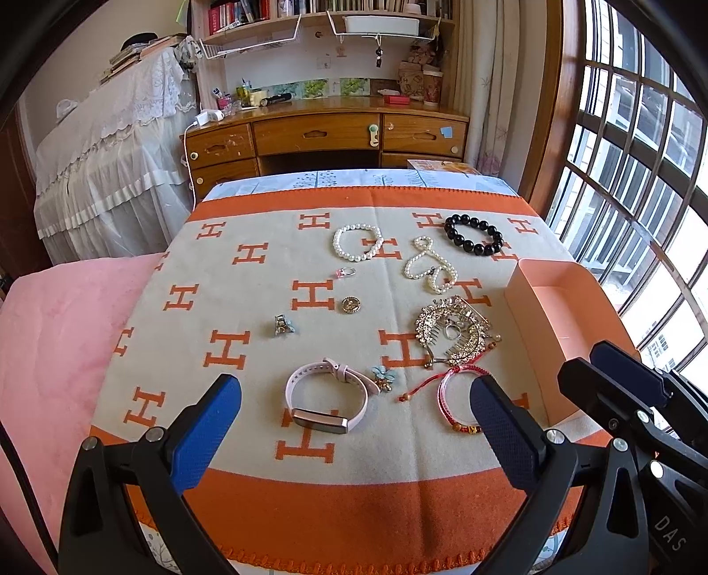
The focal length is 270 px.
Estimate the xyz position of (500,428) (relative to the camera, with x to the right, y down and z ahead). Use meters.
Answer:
(0.053, 0.046, 0.079)

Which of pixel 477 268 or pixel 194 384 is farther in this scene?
pixel 477 268

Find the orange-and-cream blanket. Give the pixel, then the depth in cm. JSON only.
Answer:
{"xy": [248, 309], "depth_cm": 28.2}

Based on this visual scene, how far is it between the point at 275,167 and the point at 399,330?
104.5 cm

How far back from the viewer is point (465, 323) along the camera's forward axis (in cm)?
26.0

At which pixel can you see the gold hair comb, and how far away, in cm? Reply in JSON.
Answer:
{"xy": [451, 330], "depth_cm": 25.7}

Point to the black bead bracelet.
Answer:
[475, 235]

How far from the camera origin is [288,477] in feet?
0.56

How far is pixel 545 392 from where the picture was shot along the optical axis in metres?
0.20

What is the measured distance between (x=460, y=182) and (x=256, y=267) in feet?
1.42

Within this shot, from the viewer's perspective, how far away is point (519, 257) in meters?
0.33

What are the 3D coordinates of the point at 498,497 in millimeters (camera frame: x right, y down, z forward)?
(114, 154, 148)

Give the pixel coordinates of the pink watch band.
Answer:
(325, 398)

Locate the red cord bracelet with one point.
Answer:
(455, 398)

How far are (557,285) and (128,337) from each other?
0.56 m

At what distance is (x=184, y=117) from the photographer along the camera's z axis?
89.1 cm

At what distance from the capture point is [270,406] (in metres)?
0.21

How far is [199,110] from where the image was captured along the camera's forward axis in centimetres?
95.4

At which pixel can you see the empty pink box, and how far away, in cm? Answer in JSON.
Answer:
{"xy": [557, 309], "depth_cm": 26.6}

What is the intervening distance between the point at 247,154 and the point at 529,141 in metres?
1.07

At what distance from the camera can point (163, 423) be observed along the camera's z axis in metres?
0.19

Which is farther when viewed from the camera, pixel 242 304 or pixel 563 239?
pixel 563 239

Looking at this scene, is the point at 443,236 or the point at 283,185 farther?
the point at 283,185
